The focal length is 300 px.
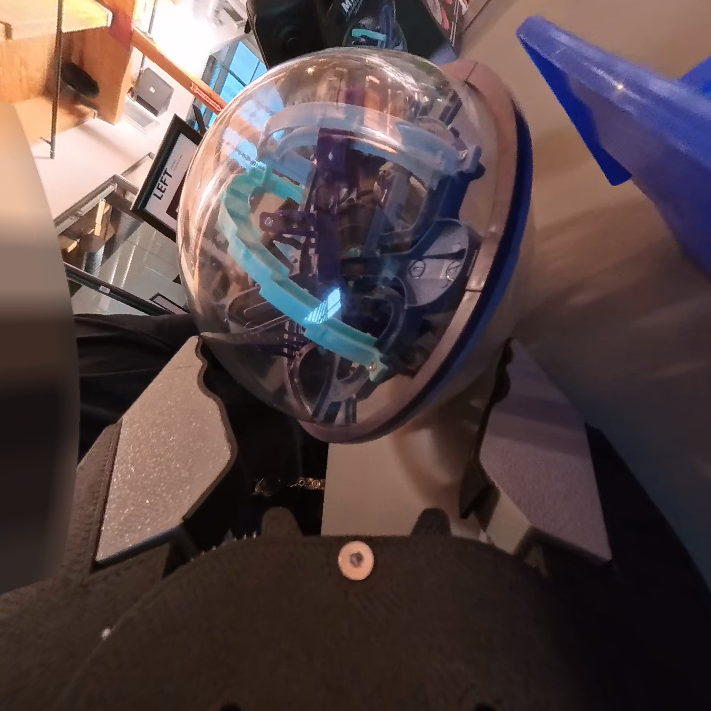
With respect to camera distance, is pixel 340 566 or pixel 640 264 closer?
pixel 340 566

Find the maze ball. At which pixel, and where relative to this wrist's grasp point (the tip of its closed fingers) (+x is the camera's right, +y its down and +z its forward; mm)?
[346,230], offset (-2, -22, -67)

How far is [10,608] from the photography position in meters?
0.047

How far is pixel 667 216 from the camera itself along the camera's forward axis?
99 mm

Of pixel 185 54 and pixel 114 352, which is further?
pixel 185 54

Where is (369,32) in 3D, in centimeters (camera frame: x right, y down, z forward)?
(2.0, -44.2, 40.8)

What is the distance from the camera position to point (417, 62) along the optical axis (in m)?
0.094

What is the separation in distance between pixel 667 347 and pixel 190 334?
49.0cm

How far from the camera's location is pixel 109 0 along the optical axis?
3551 millimetres

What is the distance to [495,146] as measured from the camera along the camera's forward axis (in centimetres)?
7.8

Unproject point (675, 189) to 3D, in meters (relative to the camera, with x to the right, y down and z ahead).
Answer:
(0.068, -0.035, 0.064)

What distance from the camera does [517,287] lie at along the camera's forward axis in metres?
0.087

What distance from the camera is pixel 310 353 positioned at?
0.093 metres

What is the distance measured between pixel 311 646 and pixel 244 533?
31.2cm

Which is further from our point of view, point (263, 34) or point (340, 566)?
point (263, 34)

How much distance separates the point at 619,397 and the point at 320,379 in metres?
0.111

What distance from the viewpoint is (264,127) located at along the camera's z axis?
0.095 m

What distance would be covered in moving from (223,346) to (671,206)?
0.140 metres
